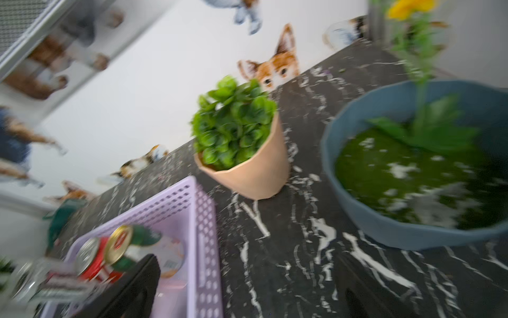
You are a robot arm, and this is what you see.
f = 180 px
1. Estimate how far the red can at <92, 268> sits to the left or right of the gripper tips. (Unit: centimeters) Answer in JSON. Count right as positive.
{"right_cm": -24.0}
2. In the direction the gripper is pointing, how far off is the red can at <92, 268>, in centimeters? Answer in JSON.
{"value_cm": 11.3}
3. Which way is the lilac basket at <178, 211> from the fingertips, left or right, and how far, in centimeters? Answer in JSON. Use signs: + is right.
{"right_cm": -14.6}
4. Measure how far the green can at <135, 241> is from the gripper's fingertips. (Unit: centimeters) Answer in JSON.
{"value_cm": 24.3}
